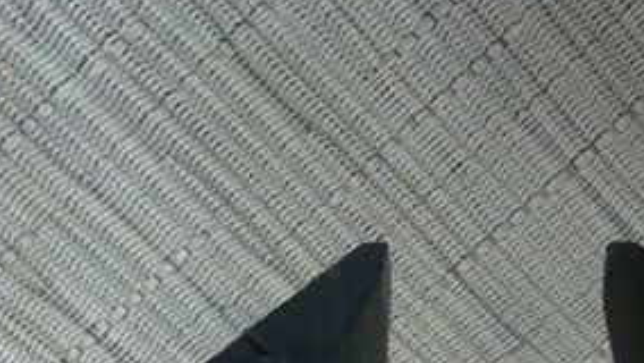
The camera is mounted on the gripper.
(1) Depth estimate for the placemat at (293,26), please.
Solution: Around 12.4 centimetres.
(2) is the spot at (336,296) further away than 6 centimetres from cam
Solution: Yes.
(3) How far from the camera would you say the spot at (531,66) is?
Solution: Around 12.1 centimetres.
